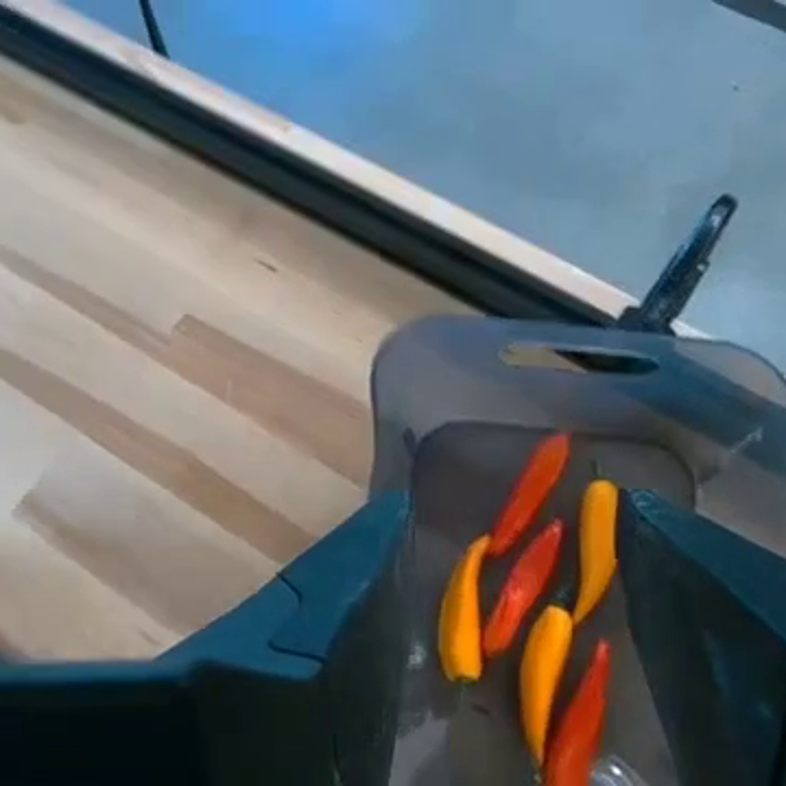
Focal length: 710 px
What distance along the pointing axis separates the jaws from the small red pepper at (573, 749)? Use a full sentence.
The fingertips would draw even with the small red pepper at (573, 749) after a forward move of 9.6 cm.

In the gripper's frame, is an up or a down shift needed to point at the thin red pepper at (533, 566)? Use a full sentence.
In gripper coordinates, pointing straight at the thin red pepper at (533, 566) requires the gripper to move down.

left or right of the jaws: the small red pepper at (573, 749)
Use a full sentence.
Measured against the claw, the small red pepper at (573, 749) lies right.

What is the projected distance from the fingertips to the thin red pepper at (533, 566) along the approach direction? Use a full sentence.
Depth-wise, along the approach, the thin red pepper at (533, 566) lies in front of the fingers by 14.1 cm.

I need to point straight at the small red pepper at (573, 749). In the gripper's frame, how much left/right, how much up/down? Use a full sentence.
Aligning the claw with the small red pepper at (573, 749) in the gripper's own frame takes 2.8 cm right and 15.3 cm down.

